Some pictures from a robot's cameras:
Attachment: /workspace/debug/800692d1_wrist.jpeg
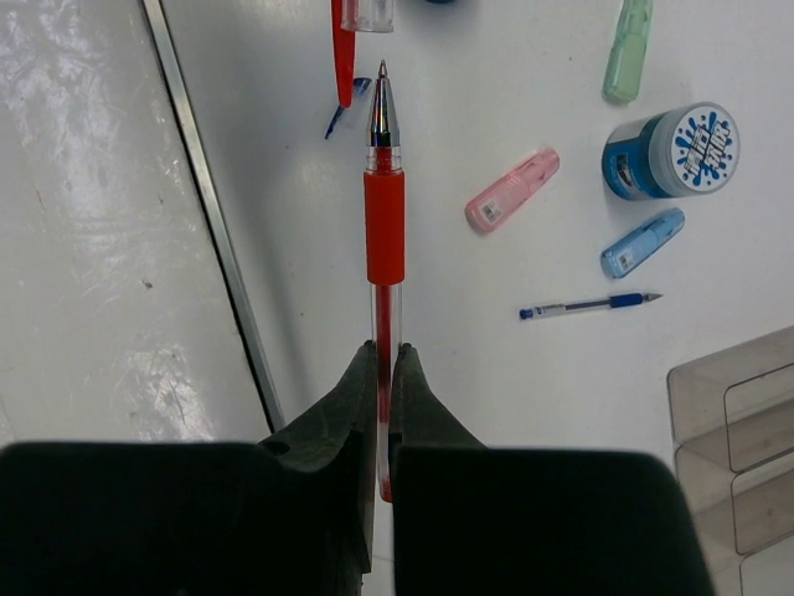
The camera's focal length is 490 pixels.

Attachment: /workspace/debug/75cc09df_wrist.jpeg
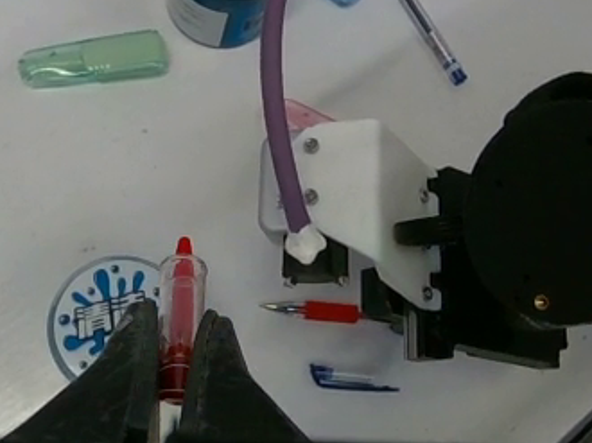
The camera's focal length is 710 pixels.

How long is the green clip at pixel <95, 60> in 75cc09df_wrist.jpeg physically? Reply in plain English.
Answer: Best guess, 8.6 cm.
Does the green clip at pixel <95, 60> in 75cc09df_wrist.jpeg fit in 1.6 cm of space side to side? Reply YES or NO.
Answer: NO
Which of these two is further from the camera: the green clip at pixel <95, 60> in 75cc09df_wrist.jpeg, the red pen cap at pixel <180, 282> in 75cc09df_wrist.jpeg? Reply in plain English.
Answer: It would be the green clip.
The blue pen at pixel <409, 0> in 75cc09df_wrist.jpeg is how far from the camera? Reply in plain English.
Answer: The camera is 45.3 cm from the blue pen at pixel <409, 0> in 75cc09df_wrist.jpeg.
